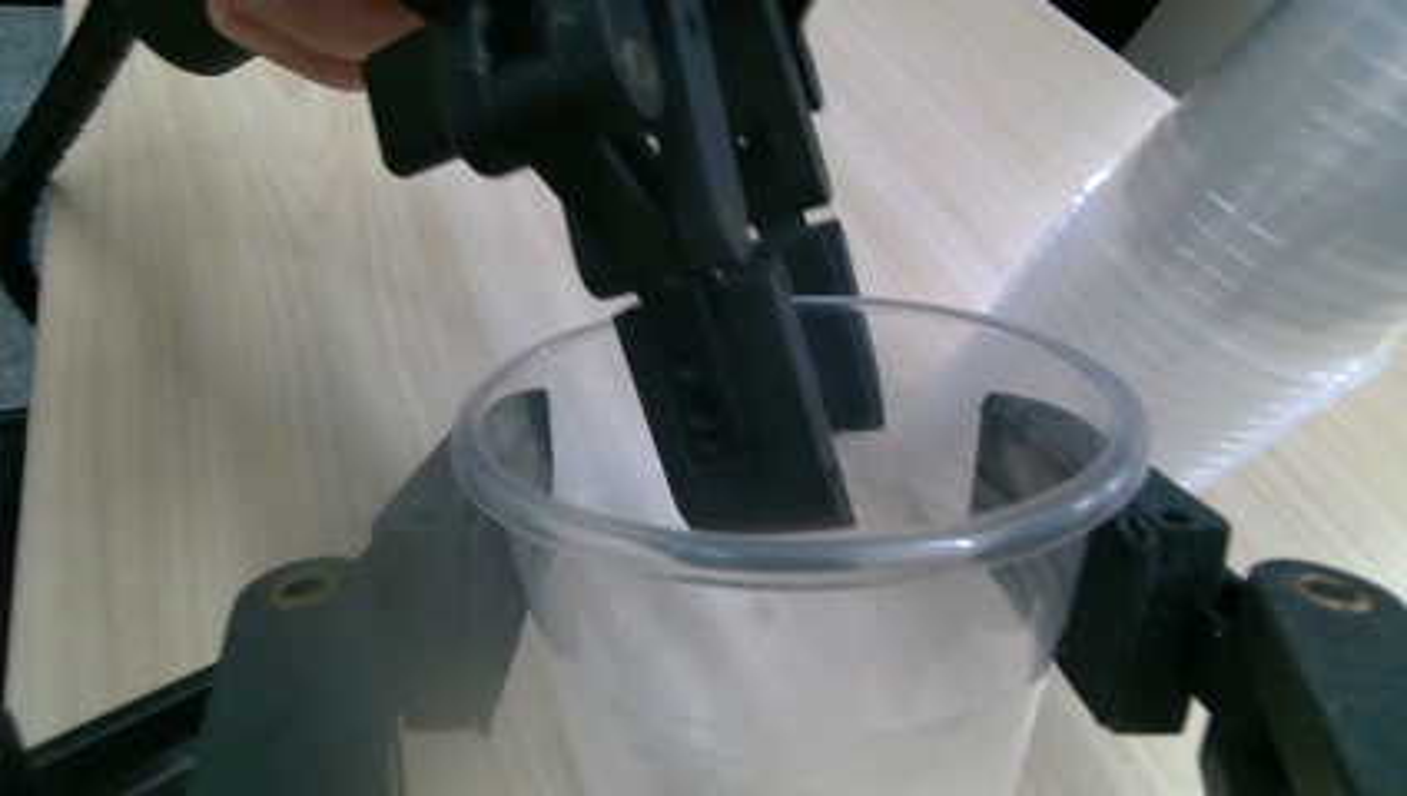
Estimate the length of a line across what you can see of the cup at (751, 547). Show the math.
Physical size ≈ 5.8 cm
Edge pixels: (512, 547), (1080, 547)
Size in the image = 1080 - 512 = 568 px
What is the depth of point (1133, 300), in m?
0.150
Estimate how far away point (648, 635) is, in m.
0.067
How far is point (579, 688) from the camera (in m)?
0.078
